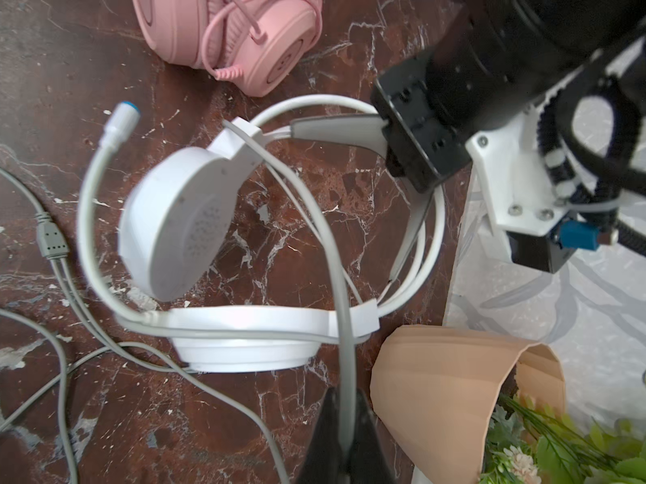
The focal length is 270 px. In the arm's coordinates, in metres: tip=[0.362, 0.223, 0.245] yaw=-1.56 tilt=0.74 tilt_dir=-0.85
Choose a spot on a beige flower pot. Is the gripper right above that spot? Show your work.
Beige flower pot: pixel (440, 370)
Going straight down, the gripper lands at: (270, 344)
Offset right in the picture ≈ 0.216 m
Offset up in the picture ≈ -0.085 m
Picture right, in the arm's axes = (cos(yaw), sin(yaw)) = (cos(-1.56), sin(-1.56)) = (0.011, -1.000)
Picture up, in the arm's axes = (-sin(yaw), cos(yaw)) = (1.000, 0.011)
Move = offset right × picture right + offset up × picture up = 0.216 × (0.011, -1.000) + (-0.085) × (1.000, 0.011) = (-0.083, -0.217) m
New position = tip + move = (0.362, 0.223) + (-0.083, -0.217) = (0.279, 0.006) m
Distance to move = √((-0.083)² + (-0.217)²) = 0.232 m
Lined up (within 0.02 m)? 0.232 ≥ 0.02, so no
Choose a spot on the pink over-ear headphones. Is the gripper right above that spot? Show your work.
Pink over-ear headphones: pixel (244, 39)
Going straight down, the gripper lands at: (270, 344)
Offset right in the picture ≈ 0.012 m (measured parallel to the ground, though from here the point appears left of the landing spot)
Offset up in the picture ≈ 0.208 m
Picture right, in the arm's axes = (cos(yaw), sin(yaw)) = (cos(-1.56), sin(-1.56)) = (0.011, -1.000)
Picture up, in the arm's axes = (-sin(yaw), cos(yaw)) = (1.000, 0.011)
Move = offset right × picture right + offset up × picture up = 0.012 × (0.011, -1.000) + 0.208 × (1.000, 0.011) = (0.208, -0.010) m
New position = tip + move = (0.362, 0.223) + (0.208, -0.010) = (0.570, 0.213) m
Distance to move = √(0.208² + (-0.010)²) = 0.208 m
Lined up (within 0.02 m)? 0.208 ≥ 0.02, so no
